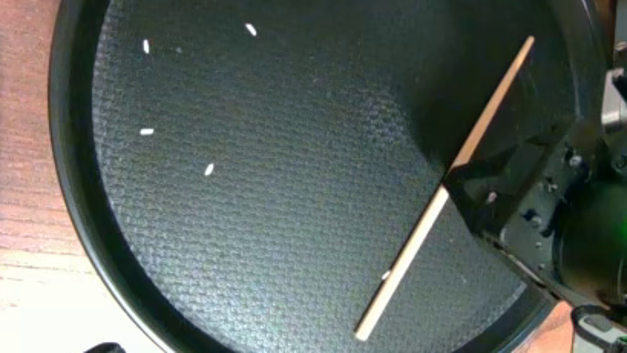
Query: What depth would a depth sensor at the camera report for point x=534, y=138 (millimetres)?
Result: 215
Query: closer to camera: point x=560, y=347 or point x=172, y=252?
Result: point x=172, y=252
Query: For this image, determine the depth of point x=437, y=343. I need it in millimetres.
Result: 325
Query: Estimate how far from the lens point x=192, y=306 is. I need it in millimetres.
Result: 277
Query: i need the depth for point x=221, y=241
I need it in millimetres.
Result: 283
